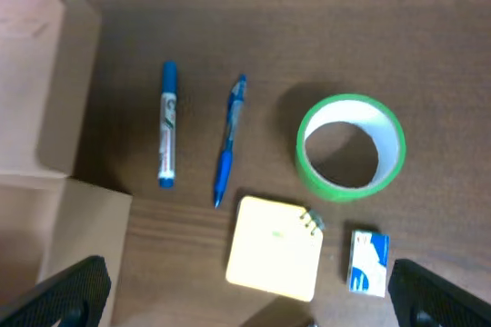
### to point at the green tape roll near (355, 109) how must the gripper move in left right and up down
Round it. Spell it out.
right by four inches / up by zero inches

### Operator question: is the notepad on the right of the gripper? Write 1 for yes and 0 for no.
1

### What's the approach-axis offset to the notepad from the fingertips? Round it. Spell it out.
six inches

